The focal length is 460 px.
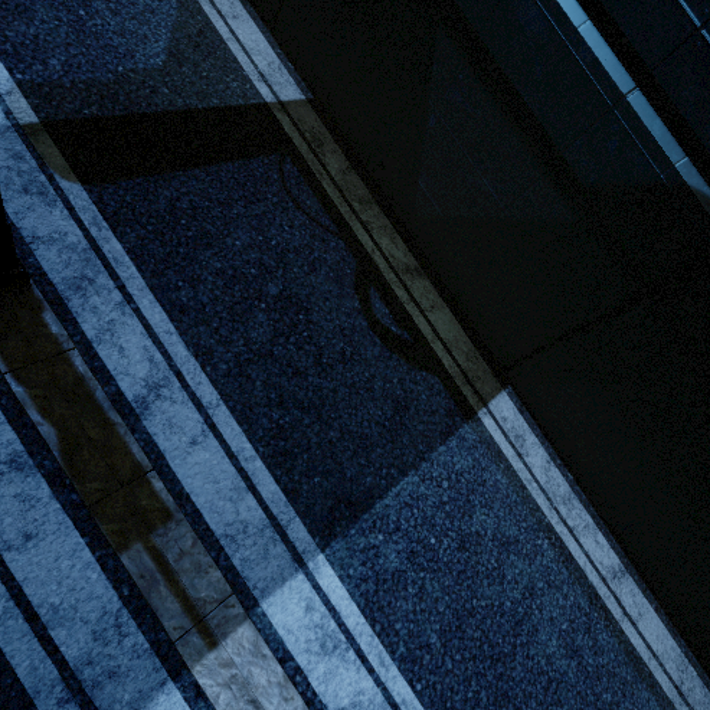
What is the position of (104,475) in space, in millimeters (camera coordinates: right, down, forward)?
(-2029, 989, 3719)

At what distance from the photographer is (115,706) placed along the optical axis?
3.17m

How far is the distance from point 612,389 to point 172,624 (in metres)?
5.24

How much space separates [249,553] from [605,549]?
16.3 feet

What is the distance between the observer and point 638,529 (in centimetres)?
598

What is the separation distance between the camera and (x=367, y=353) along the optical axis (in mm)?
5550

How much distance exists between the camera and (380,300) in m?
6.01

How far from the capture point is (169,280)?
4719 millimetres

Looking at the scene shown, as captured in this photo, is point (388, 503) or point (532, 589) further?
point (532, 589)

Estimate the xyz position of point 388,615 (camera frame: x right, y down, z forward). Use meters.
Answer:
(0.33, 2.55, 4.35)

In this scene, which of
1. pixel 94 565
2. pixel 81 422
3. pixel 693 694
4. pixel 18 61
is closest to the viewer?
pixel 94 565

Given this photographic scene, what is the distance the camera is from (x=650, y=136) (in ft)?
13.7

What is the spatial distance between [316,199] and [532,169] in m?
2.66

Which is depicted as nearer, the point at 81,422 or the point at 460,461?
the point at 81,422

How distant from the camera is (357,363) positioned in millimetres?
5416

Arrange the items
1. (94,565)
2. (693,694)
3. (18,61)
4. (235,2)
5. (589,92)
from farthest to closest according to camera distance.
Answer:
(235,2) > (693,694) > (18,61) > (589,92) > (94,565)

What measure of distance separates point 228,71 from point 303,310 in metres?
3.56

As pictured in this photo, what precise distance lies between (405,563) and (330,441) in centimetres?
149

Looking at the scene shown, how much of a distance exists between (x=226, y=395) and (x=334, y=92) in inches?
186

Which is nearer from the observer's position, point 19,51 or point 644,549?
point 19,51

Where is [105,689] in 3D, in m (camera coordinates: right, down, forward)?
(-1.78, 2.39, 3.19)

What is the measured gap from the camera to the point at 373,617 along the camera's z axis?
4.28 metres

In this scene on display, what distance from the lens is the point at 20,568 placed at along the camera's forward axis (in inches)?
128
